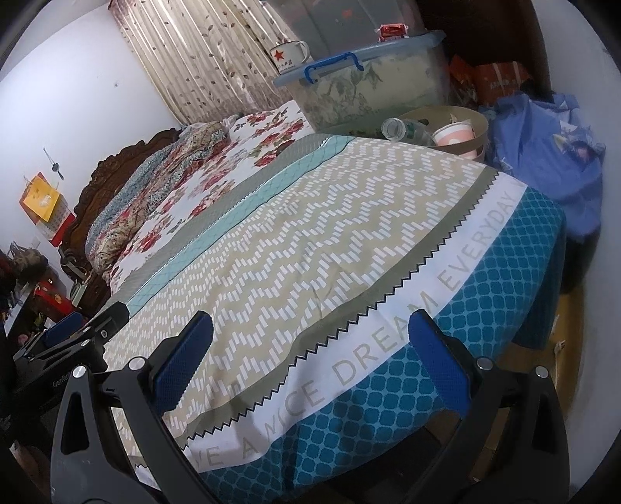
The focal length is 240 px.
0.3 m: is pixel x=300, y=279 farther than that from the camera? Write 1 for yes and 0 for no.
0
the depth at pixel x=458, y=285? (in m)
0.165 m
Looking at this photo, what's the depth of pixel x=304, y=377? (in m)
0.163 m
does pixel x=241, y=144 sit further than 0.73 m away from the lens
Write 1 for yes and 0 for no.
1
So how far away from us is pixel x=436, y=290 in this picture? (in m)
0.172 m
